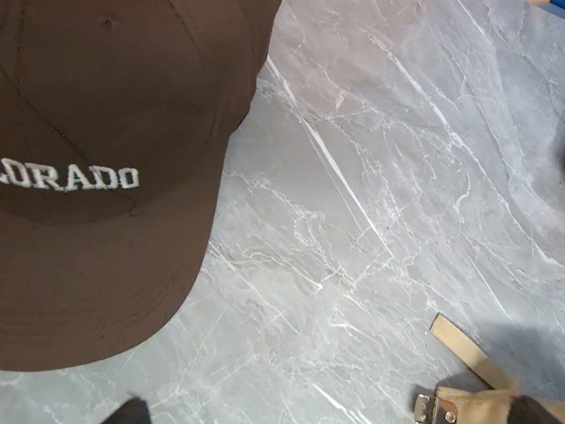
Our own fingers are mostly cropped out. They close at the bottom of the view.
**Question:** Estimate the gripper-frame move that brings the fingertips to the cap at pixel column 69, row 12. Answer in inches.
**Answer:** 4.1 to the left, 3.4 up and 4.0 forward

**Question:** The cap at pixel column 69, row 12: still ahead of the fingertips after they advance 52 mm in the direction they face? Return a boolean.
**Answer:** True

